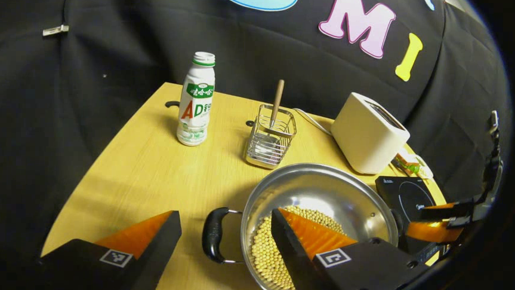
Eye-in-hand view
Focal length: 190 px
Input: Quick check: width of the white plastic bottle at [196, 101] (inches)? Reply in plain English.
Output: I'd estimate 2.2 inches.
Input: Tell me how far into the scene the white plastic bottle at [196, 101] sits, measured from the camera. [inches] Reply in plain English.
Output: I'd say 12.6 inches.
